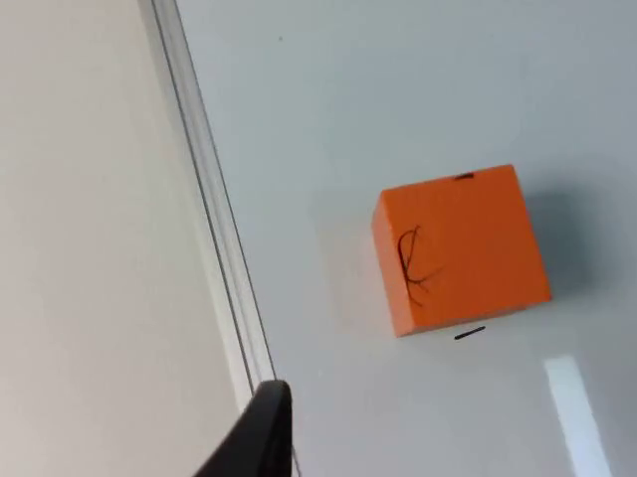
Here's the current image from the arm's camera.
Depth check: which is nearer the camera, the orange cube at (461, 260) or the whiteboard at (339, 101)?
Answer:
That would be the orange cube.
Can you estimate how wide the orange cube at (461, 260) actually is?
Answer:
It measures about 2.4 inches.
